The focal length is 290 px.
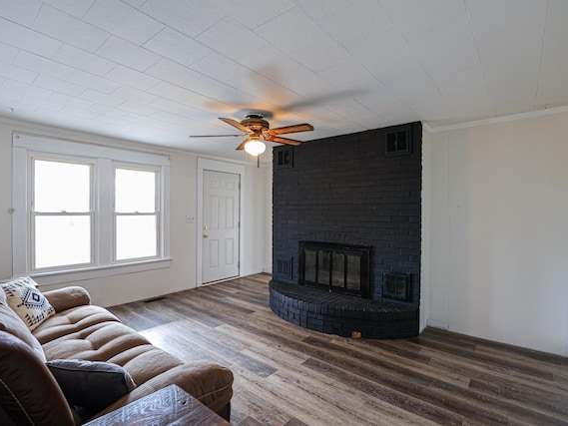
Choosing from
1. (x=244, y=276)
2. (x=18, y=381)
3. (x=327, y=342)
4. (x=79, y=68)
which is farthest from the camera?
(x=244, y=276)

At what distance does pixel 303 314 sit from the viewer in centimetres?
352

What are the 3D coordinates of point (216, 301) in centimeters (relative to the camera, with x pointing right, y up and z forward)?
(-105, -137, 444)

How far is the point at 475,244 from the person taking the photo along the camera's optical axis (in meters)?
3.32

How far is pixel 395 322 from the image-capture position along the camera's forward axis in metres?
3.21

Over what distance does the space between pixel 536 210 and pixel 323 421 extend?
9.58 ft

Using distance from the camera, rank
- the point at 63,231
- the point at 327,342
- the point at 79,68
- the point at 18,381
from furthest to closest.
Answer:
the point at 63,231 > the point at 327,342 > the point at 79,68 > the point at 18,381

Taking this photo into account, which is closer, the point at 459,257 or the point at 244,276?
the point at 459,257

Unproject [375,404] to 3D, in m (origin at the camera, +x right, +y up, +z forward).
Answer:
(0.67, -1.41, 2.12)

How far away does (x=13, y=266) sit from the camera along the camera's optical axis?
11.0 feet

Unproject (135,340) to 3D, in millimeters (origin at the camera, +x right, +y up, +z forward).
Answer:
(-1041, -894, 2006)

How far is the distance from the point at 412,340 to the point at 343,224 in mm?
1568

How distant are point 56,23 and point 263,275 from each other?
526 centimetres

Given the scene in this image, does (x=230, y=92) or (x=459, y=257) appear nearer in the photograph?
(x=230, y=92)

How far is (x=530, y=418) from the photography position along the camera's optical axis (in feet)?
6.55

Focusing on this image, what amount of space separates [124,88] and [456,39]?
2.52 m

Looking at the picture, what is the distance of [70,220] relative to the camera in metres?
3.86

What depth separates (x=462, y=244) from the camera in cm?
340

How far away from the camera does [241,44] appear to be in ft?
5.91

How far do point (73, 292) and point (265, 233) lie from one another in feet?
13.4

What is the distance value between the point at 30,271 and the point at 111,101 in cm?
241

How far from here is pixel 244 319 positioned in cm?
372

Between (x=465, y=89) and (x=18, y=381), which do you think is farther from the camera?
(x=465, y=89)
